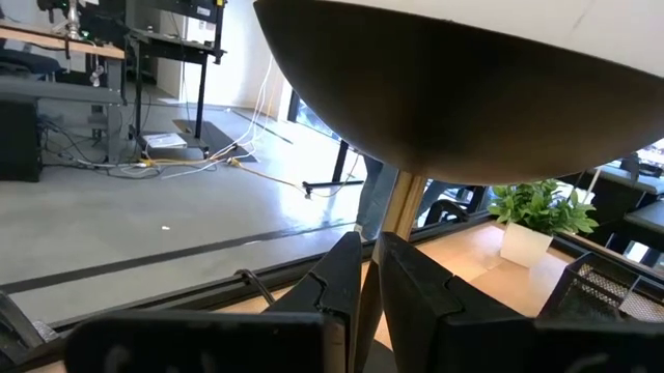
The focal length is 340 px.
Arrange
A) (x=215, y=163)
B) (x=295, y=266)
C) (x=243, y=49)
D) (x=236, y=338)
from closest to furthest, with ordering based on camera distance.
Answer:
(x=236, y=338) → (x=295, y=266) → (x=215, y=163) → (x=243, y=49)

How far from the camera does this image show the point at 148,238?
6.161ft

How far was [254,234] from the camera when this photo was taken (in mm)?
2195

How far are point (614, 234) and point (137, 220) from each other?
224.9cm

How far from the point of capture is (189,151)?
313.0 cm

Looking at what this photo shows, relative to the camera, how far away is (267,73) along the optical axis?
4.934 meters

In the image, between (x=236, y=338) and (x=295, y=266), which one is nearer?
(x=236, y=338)

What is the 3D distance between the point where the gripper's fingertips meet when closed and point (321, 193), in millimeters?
3028

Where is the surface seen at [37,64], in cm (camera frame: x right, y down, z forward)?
(-215.5, -91.1, 241.0)

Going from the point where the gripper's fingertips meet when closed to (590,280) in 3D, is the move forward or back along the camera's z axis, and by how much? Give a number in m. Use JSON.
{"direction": "forward", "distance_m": 0.263}

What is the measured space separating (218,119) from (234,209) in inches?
95.57

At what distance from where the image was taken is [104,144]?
110.78 inches

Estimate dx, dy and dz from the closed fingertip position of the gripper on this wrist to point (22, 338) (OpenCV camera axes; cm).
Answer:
(-22.1, 8.1, 11.5)

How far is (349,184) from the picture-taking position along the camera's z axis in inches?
137.11

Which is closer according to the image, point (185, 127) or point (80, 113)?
point (80, 113)

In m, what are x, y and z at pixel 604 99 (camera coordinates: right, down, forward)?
(0.054, -0.018, 0.067)

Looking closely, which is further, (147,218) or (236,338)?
(147,218)

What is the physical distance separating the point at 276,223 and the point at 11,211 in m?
1.470

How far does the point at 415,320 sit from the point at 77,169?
302.7cm

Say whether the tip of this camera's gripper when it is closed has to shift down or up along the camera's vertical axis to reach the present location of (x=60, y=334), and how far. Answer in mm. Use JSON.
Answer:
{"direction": "down", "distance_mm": 85}

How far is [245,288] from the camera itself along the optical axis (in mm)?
331

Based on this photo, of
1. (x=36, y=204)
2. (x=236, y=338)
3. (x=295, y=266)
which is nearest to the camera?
(x=236, y=338)

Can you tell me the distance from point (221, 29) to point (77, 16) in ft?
3.218

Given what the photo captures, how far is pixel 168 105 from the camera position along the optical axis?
4.106 meters

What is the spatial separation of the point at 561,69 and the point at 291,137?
4.663m

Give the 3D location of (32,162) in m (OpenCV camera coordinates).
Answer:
(-1.926, -0.180, 2.115)

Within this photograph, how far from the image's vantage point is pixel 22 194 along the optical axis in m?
1.978
